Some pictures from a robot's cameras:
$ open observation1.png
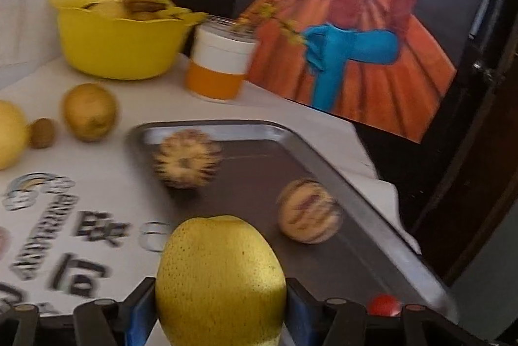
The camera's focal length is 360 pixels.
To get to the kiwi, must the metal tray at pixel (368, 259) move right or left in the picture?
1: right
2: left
2
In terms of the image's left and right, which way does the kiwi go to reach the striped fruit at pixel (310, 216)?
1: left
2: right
2
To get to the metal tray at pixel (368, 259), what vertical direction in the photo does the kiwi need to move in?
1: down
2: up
1
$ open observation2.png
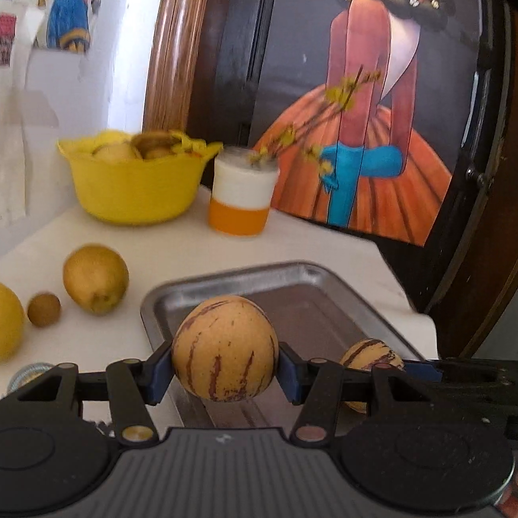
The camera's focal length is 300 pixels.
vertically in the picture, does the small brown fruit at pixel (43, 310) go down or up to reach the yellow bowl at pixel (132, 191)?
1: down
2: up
2
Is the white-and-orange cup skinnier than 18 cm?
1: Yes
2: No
1
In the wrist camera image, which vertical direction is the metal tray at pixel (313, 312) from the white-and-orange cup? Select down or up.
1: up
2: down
2
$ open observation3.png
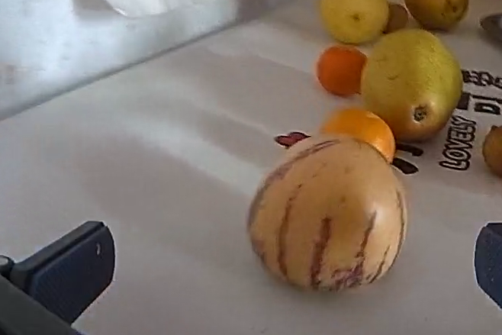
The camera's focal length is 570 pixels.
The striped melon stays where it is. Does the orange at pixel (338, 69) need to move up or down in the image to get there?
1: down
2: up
1
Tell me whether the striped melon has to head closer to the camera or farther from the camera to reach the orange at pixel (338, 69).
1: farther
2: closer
1
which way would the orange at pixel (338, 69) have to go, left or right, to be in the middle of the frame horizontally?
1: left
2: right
1
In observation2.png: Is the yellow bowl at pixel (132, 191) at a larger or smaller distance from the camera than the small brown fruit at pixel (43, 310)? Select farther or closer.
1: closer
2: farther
2
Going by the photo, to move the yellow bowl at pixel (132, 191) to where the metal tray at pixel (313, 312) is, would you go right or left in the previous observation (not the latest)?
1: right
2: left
1
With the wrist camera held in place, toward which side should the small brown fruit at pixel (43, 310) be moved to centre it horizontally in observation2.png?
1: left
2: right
2
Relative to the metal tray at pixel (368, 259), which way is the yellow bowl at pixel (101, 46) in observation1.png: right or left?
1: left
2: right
1
